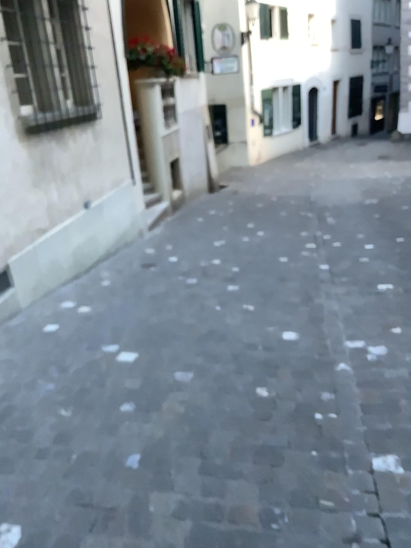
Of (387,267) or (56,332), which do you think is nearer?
(56,332)

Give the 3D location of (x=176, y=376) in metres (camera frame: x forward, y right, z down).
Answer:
(2.59, -0.16, 0.56)

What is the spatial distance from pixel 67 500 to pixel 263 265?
3.34 m

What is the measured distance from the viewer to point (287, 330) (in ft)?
10.4

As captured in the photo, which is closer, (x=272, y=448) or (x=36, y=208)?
(x=272, y=448)

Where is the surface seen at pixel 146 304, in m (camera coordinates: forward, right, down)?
(3.80, -0.48, 0.25)

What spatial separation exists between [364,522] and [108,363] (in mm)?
1645

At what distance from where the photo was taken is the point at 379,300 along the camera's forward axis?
11.9 ft

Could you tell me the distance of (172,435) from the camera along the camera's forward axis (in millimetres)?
2068

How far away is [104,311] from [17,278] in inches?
28.7

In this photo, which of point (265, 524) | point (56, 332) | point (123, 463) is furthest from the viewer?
point (56, 332)

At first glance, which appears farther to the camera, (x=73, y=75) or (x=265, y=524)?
(x=73, y=75)

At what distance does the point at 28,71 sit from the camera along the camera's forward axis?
151 inches

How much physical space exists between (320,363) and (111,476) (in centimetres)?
137

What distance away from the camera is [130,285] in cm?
433

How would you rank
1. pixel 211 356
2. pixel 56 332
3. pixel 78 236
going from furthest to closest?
pixel 78 236
pixel 56 332
pixel 211 356

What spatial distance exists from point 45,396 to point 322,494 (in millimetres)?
1446

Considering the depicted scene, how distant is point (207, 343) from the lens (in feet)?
9.87

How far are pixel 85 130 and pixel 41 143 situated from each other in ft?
3.08

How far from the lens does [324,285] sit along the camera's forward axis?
410 cm

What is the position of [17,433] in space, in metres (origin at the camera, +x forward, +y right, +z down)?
(2.12, -0.85, 0.72)

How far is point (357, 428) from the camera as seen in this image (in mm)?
2087

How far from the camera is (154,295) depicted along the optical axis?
3993 millimetres
